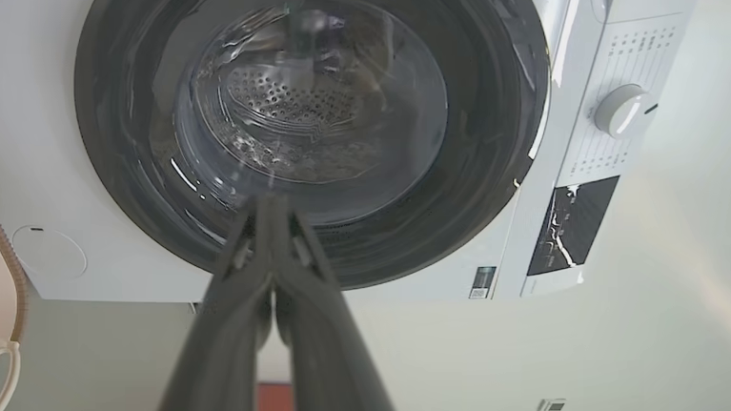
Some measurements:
Which object, the surface at (194, 229) or the surface at (666, 216), has more distance to the camera? Answer: I'd go with the surface at (666, 216).
Looking at this photo, what's the depth of the surface at (695, 22)? Answer: Estimated at 62.3 cm.
depth from camera for the surface at (409, 60) Answer: Maybe 53.7 cm.
Please tell me whether the surface at (3, 85) or the surface at (496, 220) is farther from the camera. Answer: Farther: the surface at (496, 220)
What's the distance between the surface at (177, 92) and the surface at (496, 220)? Answer: It comes to 44.9 cm.
The surface at (177, 92) — depth? Answer: Maybe 50.0 cm.
